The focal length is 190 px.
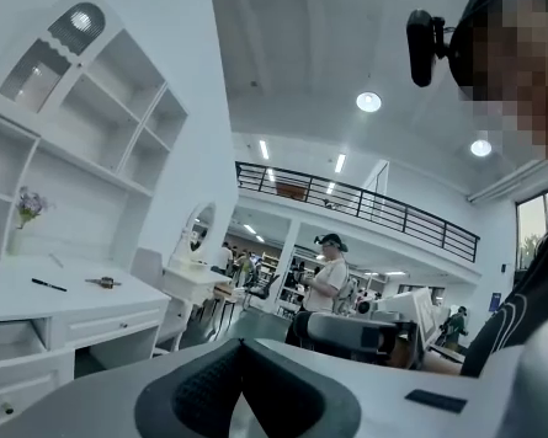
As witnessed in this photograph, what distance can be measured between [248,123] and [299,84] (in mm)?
1803

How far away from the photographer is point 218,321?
273.8 cm

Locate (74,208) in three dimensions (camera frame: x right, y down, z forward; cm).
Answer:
(-109.5, -11.1, 69.2)

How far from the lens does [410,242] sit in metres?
4.498

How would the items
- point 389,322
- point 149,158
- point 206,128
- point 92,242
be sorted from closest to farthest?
point 389,322, point 92,242, point 149,158, point 206,128

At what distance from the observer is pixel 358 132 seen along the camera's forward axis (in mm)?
4737

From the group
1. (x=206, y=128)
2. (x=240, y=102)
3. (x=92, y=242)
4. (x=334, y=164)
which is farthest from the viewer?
(x=334, y=164)

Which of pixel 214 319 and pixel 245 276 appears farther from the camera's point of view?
pixel 245 276

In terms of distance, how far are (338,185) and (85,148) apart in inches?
209.95

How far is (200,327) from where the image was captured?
2305 millimetres

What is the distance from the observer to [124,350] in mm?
809

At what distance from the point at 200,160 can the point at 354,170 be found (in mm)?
5177

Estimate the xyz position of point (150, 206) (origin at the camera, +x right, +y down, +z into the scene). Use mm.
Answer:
(-781, -107, 1038)

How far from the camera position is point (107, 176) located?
0.766 m

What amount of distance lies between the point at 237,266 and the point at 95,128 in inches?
172.50

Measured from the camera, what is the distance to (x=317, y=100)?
14.669ft

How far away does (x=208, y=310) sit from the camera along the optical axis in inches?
107.11

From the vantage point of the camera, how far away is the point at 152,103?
864mm

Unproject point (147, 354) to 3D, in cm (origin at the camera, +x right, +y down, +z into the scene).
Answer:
(-78.8, 85.7, 80.6)

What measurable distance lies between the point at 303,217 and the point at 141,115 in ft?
14.301

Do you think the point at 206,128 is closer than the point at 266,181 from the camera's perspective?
Yes

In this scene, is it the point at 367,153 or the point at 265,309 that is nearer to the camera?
the point at 265,309

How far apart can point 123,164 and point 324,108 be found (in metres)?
5.013
